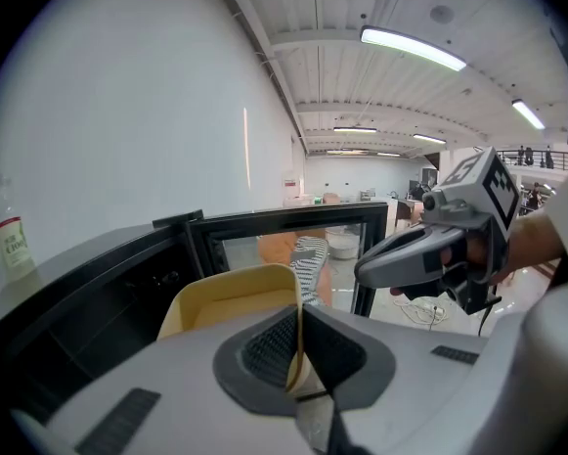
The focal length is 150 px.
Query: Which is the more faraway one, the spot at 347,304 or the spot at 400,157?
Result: The spot at 400,157
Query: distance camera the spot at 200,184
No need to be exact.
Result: Approximately 29 in
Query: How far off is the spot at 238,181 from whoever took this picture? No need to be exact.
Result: Approximately 44 in
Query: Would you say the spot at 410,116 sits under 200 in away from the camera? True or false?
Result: True
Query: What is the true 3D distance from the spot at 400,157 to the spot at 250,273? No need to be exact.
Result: Approximately 246 in
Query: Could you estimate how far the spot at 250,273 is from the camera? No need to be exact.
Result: Approximately 6 in
